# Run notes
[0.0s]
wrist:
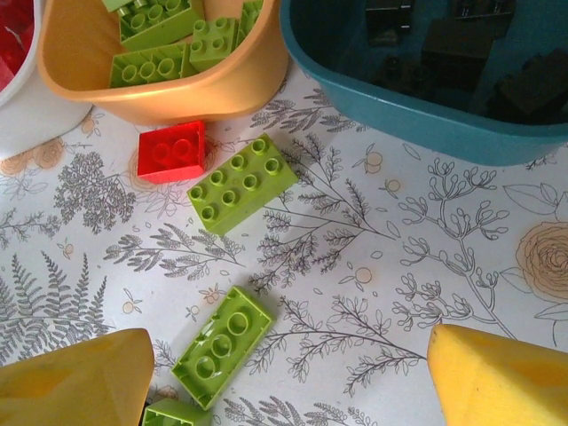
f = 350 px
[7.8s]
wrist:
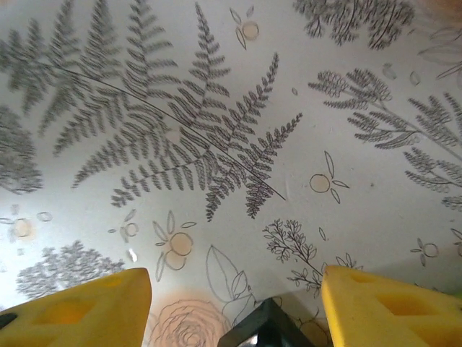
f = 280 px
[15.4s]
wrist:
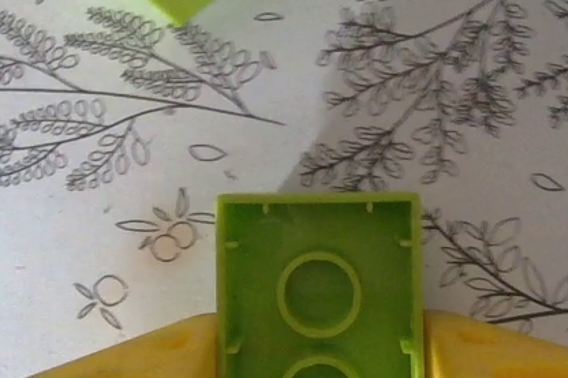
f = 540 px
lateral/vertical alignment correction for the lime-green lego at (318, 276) 0.1 cm left, 1.6 cm up
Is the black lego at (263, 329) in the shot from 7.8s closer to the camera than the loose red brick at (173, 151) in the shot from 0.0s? yep
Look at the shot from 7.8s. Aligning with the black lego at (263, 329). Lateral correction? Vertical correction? 1.0 cm right, 2.6 cm down
